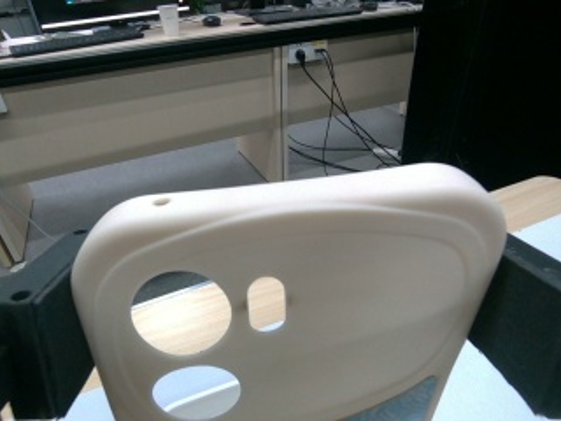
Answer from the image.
(1) Where along the depth axis is the spot at pixel (x=447, y=127), counting from the camera?
Solution: 4.6 ft.
(2) Farther one, the spot at pixel (x=81, y=174) or the spot at pixel (x=167, y=200)?
Solution: The spot at pixel (x=81, y=174) is further.
(3) Can you tell if the case seen at (x=335, y=255) is more than 0.1 ft away from the camera?
Solution: Yes.
(4) The spot at pixel (x=34, y=195) — depth?
Solution: Its depth is about 6.3 ft.
(5) Which has more distance from the camera: the spot at pixel (x=460, y=74) or the spot at pixel (x=256, y=334)?
Solution: The spot at pixel (x=460, y=74) is the farther one.
(6) What depth would a depth sensor at the camera report for the spot at pixel (x=71, y=23)?
Solution: It's 4.9 ft away.
